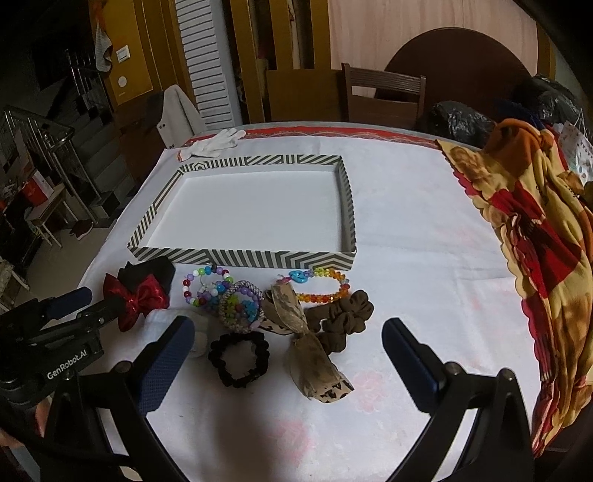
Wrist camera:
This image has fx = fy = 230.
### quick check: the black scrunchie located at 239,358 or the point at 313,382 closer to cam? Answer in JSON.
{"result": "point at 313,382"}

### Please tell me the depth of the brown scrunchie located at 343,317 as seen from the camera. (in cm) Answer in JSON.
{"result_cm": 21.5}

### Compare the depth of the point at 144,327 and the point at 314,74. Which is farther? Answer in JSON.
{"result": "point at 314,74"}

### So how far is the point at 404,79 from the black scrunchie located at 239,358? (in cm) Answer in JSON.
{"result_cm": 110.8}

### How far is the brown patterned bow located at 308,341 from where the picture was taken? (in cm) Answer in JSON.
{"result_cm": 19.5}

